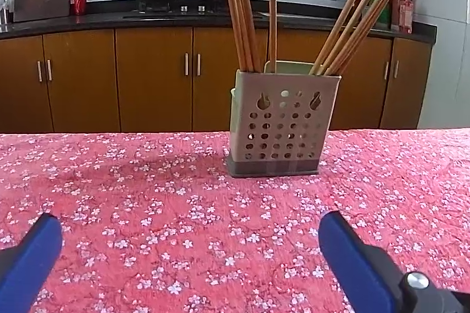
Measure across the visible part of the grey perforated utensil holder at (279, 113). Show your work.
Real span ≈ 15.4 cm
Opposite edges: (279, 175), (287, 62)
Apparent span = √((287 − 279)² + (175 − 62)²) = 113 px
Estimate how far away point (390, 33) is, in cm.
148.5
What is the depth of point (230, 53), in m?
1.502
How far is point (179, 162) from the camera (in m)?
0.436
